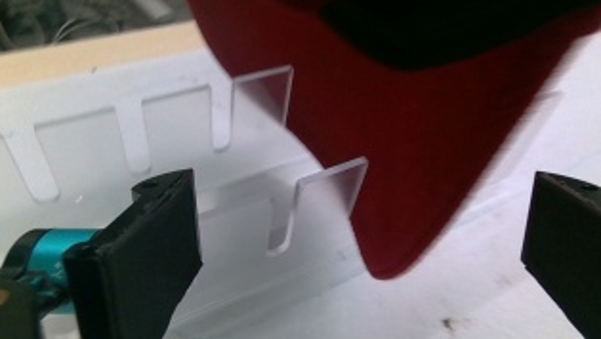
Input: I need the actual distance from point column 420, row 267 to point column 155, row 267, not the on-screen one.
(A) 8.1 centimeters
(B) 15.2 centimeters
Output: B
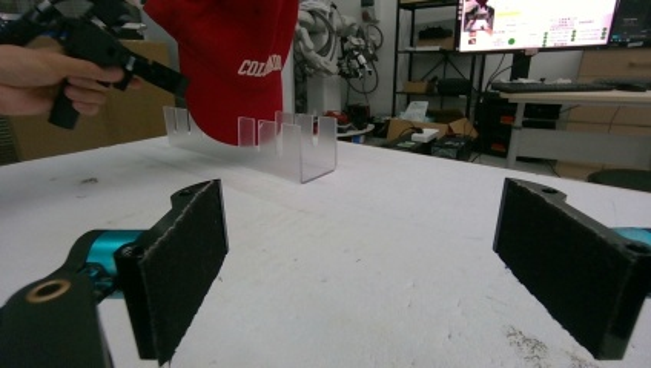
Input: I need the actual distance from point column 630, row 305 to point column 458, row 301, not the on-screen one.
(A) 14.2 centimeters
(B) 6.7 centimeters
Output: A
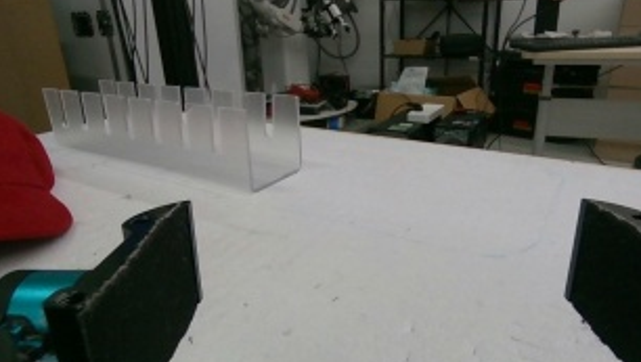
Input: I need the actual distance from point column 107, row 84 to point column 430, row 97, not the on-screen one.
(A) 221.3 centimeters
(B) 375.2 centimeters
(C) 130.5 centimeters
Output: A
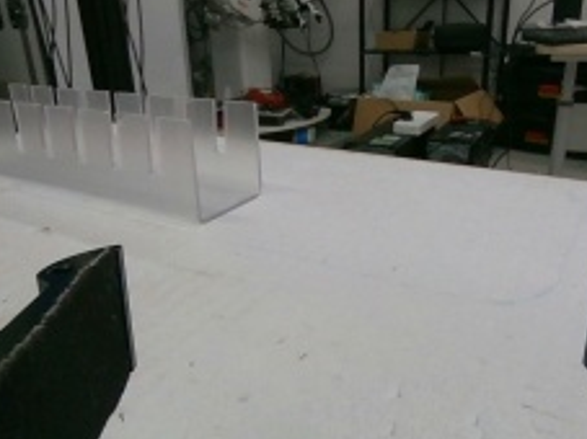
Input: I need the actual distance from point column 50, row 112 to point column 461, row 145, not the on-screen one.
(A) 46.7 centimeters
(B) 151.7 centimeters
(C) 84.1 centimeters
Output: B
